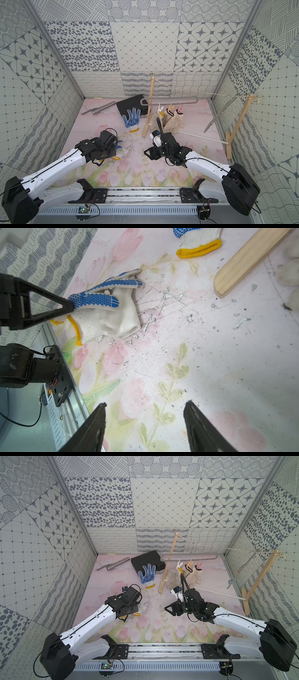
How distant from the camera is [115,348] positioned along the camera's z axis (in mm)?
278

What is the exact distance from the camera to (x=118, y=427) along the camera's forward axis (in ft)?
0.746

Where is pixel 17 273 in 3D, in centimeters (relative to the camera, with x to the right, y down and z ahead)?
(-47.5, -22.3, 42.3)

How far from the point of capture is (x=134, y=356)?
24.6 cm

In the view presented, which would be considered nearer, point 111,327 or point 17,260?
point 111,327

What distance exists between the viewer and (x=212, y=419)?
162 mm

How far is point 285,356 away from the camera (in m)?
0.143

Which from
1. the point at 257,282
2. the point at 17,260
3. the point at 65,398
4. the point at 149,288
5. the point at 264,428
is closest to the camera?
the point at 264,428

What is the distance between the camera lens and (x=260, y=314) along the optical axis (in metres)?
0.163

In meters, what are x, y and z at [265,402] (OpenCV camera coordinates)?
(0.125, 0.063, 0.143)

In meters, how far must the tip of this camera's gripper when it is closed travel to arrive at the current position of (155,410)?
0.119

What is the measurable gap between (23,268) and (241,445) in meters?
0.716

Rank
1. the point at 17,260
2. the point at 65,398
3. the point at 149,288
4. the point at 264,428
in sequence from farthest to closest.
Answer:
the point at 17,260 → the point at 65,398 → the point at 149,288 → the point at 264,428

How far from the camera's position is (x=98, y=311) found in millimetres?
235

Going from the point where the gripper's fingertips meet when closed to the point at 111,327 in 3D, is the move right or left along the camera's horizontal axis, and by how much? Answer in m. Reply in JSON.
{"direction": "left", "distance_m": 0.072}

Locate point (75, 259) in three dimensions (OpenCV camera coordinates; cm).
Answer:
(-32.1, -32.6, 52.4)

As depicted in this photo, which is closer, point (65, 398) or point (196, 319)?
point (196, 319)

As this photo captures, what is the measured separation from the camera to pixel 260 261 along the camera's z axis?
173 millimetres

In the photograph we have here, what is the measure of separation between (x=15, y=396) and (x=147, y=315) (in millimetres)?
661

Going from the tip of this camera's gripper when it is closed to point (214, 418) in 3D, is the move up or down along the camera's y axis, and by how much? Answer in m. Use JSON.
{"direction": "down", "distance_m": 0.042}

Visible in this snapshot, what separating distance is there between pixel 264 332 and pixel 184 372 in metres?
0.106

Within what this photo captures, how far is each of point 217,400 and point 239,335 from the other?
3.26 inches

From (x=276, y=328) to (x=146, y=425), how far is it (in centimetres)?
21.4

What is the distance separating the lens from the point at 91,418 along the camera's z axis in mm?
76

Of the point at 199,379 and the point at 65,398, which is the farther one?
the point at 65,398

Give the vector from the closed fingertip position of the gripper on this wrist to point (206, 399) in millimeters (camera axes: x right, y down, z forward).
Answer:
(78, 24, 74)

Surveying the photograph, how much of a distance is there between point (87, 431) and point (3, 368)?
346 mm
